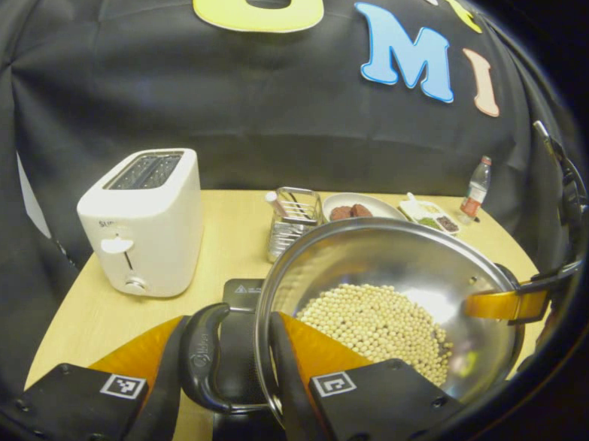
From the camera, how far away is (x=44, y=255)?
412 mm

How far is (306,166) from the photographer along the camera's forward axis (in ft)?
2.02

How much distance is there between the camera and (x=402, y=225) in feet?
0.85

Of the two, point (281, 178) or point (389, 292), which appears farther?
point (281, 178)

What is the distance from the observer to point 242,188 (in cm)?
62.2

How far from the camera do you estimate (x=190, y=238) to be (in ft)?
1.05

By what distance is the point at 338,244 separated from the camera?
9.33 inches

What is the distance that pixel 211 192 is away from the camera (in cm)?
59.2

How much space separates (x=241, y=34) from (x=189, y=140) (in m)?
0.32

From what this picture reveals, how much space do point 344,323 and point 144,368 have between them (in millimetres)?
180

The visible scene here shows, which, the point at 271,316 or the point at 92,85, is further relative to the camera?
the point at 92,85

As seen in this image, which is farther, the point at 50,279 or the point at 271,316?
the point at 50,279

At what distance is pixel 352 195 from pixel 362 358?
1.840ft

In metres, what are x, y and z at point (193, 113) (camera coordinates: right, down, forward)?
(-0.212, -0.278, 0.455)

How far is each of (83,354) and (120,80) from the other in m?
0.61

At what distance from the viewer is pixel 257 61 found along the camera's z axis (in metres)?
0.42

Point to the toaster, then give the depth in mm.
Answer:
(146, 219), 208 mm

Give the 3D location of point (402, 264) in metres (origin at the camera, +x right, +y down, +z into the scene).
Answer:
(0.133, 0.058, 0.263)
